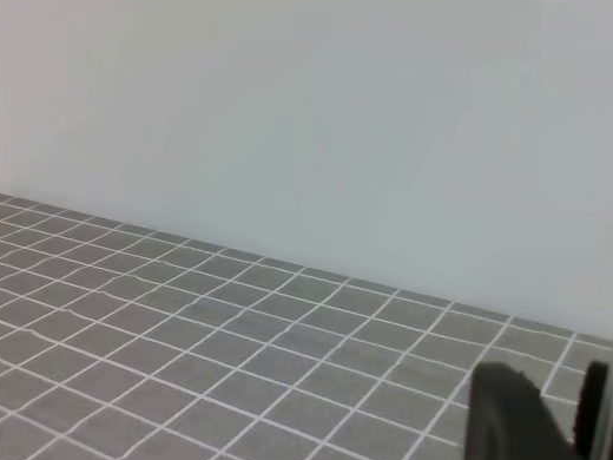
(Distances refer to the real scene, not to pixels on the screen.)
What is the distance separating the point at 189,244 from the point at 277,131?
164 mm

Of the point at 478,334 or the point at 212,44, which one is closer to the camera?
the point at 478,334

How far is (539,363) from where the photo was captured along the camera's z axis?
0.506m

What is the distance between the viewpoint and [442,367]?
504 mm

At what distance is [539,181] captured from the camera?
53.3cm

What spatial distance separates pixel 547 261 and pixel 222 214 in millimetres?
314

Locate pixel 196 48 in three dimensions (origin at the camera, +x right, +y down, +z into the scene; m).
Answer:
(-0.101, -0.164, 0.662)

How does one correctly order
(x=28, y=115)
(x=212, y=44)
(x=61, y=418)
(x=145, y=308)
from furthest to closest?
(x=28, y=115) > (x=212, y=44) > (x=145, y=308) > (x=61, y=418)

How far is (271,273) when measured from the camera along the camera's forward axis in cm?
65.9

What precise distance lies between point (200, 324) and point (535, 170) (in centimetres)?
27.9

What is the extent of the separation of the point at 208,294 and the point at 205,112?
0.178m

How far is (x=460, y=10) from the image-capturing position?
52.4cm

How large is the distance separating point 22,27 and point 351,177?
418mm

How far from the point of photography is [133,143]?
74.8 cm

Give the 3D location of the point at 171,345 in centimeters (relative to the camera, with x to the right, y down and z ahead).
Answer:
(-10.3, 8.7, 53.8)

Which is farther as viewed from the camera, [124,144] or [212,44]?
[124,144]

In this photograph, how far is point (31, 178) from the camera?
0.863 metres

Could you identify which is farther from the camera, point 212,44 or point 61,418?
point 212,44

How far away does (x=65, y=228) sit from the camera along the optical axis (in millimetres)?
780

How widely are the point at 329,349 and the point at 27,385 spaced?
21.5 cm

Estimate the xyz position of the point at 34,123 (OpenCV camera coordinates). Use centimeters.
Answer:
(-31.2, -12.2, 82.5)

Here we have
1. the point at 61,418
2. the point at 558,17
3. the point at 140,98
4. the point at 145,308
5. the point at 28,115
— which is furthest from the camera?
the point at 28,115

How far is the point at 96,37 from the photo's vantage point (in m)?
0.726
